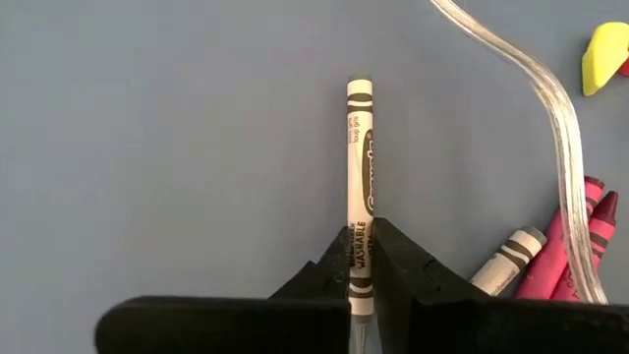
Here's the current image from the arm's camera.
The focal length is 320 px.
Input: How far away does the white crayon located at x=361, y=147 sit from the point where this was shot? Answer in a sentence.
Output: Measured from the camera, the white crayon located at x=361, y=147 is 10.1 centimeters away.
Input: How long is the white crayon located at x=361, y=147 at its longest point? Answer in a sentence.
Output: End to end, the white crayon located at x=361, y=147 spans about 7.5 centimeters.
